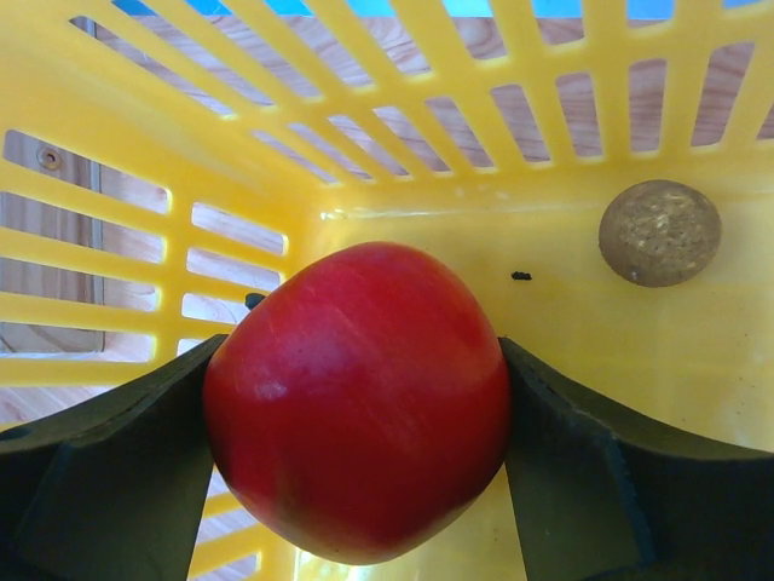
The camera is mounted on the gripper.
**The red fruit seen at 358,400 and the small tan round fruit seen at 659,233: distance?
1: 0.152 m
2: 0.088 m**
2: 0.088 m

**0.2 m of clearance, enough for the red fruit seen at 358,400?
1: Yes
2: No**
1: Yes

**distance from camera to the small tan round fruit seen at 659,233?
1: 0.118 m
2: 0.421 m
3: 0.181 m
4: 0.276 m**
1: 0.118 m

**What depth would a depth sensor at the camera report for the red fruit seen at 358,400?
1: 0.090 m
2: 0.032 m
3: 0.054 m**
1: 0.090 m

